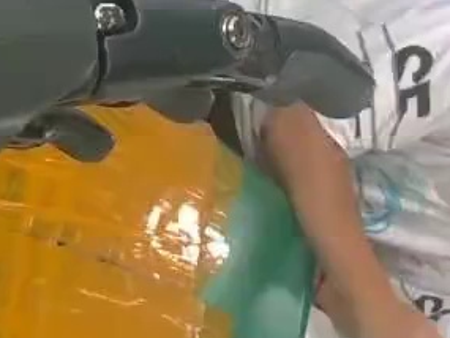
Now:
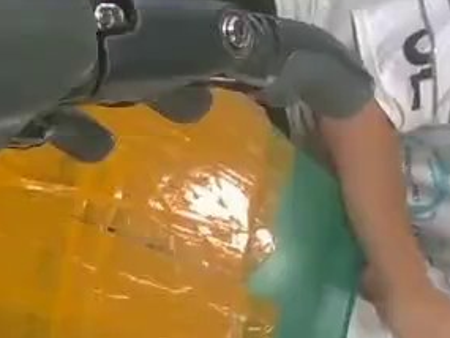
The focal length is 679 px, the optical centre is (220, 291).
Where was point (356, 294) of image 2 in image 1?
[310, 304]
